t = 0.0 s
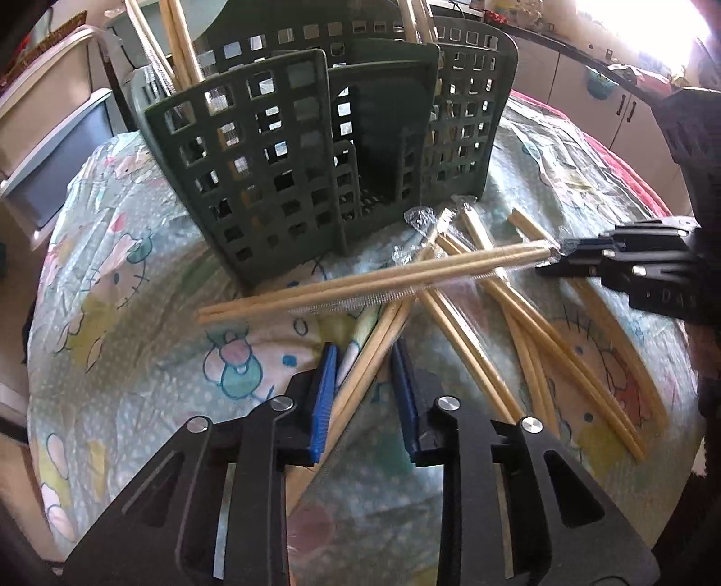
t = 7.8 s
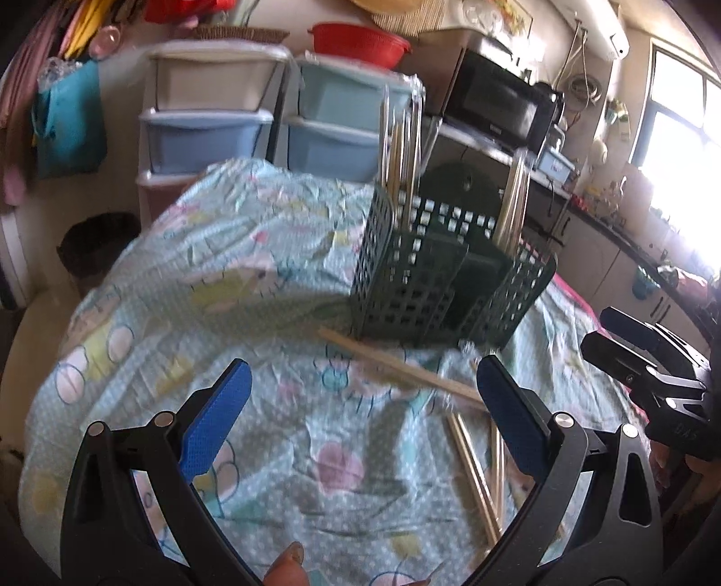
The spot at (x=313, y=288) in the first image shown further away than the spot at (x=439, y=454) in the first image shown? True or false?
true
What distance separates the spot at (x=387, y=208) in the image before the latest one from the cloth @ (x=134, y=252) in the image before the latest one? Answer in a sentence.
The real-world distance between the spot at (x=387, y=208) in the image before the latest one and the cloth @ (x=134, y=252) in the image before the latest one is approximately 17.3cm.
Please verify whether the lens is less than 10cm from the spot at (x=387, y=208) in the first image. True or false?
false
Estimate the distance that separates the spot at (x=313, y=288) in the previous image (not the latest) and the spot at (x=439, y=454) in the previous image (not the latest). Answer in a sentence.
The estimated distance from the spot at (x=439, y=454) in the previous image (not the latest) to the spot at (x=313, y=288) in the previous image (not the latest) is 9.0cm.
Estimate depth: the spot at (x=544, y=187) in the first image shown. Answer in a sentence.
The distance between the camera and the spot at (x=544, y=187) in the first image shown comes out to 18.4cm.
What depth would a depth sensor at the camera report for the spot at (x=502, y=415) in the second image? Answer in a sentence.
The z-distance from the camera to the spot at (x=502, y=415) in the second image is 8.2cm.
